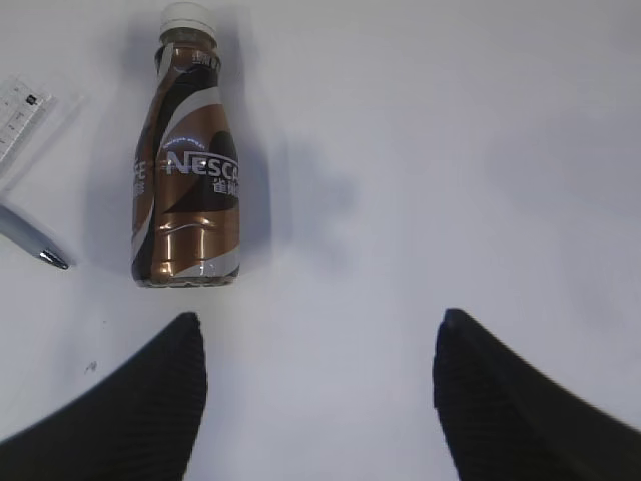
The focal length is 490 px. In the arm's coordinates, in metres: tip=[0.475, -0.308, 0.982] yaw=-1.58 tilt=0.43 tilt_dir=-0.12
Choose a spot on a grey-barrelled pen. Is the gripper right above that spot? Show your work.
Grey-barrelled pen: at (16, 229)
Going straight down, the gripper lands at: (296, 260)
Offset right in the image ~ -0.166 m
Offset up in the image ~ 0.020 m
Image right, in the arm's axes = (cos(yaw), sin(yaw)) = (cos(-1.58), sin(-1.58)) = (-0.009, -1.000)
Image up, in the arm's axes = (-sin(yaw), cos(yaw)) = (1.000, -0.009)
Move = offset right * image right + offset up * image up = -0.166 * (-0.009, -1.000) + 0.020 * (1.000, -0.009) = (0.021, 0.166) m
New position = tip + move = (0.475, -0.308) + (0.021, 0.166) = (0.496, -0.142) m
Distance to move = sqrt(0.021**2 + 0.166**2) = 0.167 m
Lined up (within 0.02 m)? 0.167 >= 0.02, so no
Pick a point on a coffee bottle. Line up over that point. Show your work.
Coffee bottle: at (185, 239)
Going straight down, the gripper lands at: (296, 260)
Offset right in the image ~ -0.058 m
Offset up in the image ~ 0.015 m
Image right, in the arm's axes = (cos(yaw), sin(yaw)) = (cos(-1.58), sin(-1.58)) = (-0.009, -1.000)
Image up, in the arm's axes = (-sin(yaw), cos(yaw)) = (1.000, -0.009)
Move = offset right * image right + offset up * image up = -0.058 * (-0.009, -1.000) + 0.015 * (1.000, -0.009) = (0.016, 0.058) m
New position = tip + move = (0.475, -0.308) + (0.016, 0.058) = (0.491, -0.250) m
Distance to move = sqrt(0.016**2 + 0.058**2) = 0.060 m
Lined up before moving (within 0.02 m)? 0.060 >= 0.02, so no
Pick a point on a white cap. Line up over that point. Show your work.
White cap: at (194, 19)
Going straight down, the gripper lands at: (296, 260)
Offset right in the image ~ -0.059 m
Offset up in the image ~ 0.142 m
Image right, in the arm's axes = (cos(yaw), sin(yaw)) = (cos(-1.58), sin(-1.58)) = (-0.009, -1.000)
Image up, in the arm's axes = (-sin(yaw), cos(yaw)) = (1.000, -0.009)
Move = offset right * image right + offset up * image up = -0.059 * (-0.009, -1.000) + 0.142 * (1.000, -0.009) = (0.143, 0.058) m
New position = tip + move = (0.475, -0.308) + (0.143, 0.058) = (0.618, -0.250) m
Distance to move = sqrt(0.143**2 + 0.058**2) = 0.154 m
Lined up before moving (within 0.02 m)? 0.154 >= 0.02, so no
